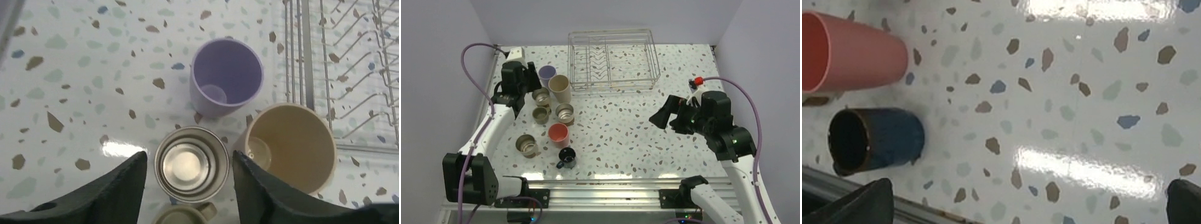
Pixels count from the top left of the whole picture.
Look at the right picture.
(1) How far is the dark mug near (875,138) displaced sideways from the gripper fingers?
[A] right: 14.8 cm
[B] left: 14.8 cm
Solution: [B]
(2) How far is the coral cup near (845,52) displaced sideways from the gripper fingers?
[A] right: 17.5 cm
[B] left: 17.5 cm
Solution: [B]
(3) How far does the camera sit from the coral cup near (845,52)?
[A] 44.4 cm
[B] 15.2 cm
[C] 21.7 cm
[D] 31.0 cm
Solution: [A]
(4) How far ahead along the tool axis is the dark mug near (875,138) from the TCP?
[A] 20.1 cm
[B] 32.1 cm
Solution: [A]
